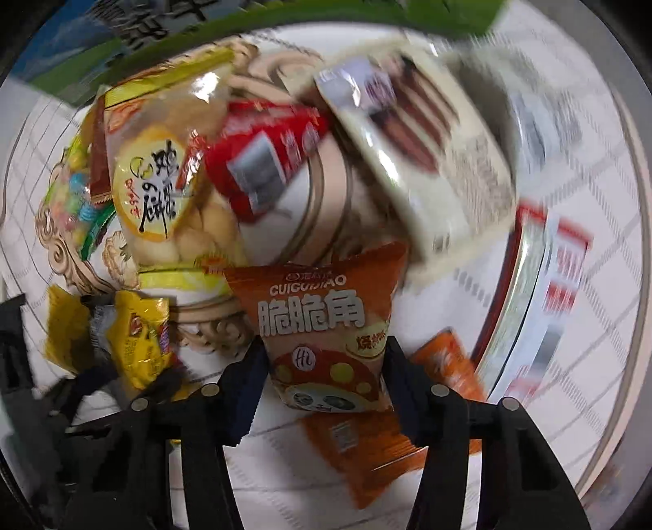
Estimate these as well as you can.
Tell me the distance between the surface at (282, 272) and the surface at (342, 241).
2.9 cm.
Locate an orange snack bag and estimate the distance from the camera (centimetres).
(318, 318), 9.5 cm
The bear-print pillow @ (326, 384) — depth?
This photo doesn't show any bear-print pillow.
